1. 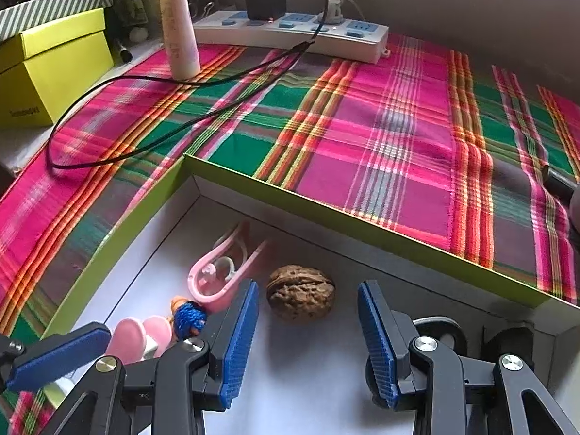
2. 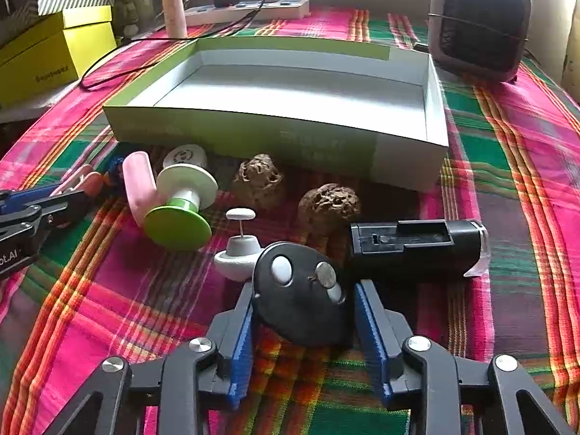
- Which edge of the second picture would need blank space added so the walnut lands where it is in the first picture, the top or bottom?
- top
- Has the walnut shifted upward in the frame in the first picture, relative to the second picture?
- no
